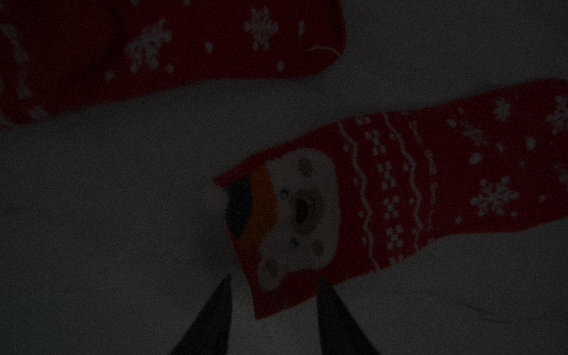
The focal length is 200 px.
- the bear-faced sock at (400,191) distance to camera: 10.7 centimeters
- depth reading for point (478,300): 14.4 centimeters
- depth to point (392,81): 11.8 centimeters
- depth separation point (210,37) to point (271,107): 2.3 centimeters
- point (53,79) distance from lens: 7.3 centimeters
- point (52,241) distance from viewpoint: 8.9 centimeters
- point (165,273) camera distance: 10.0 centimeters
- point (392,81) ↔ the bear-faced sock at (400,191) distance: 5.9 centimeters
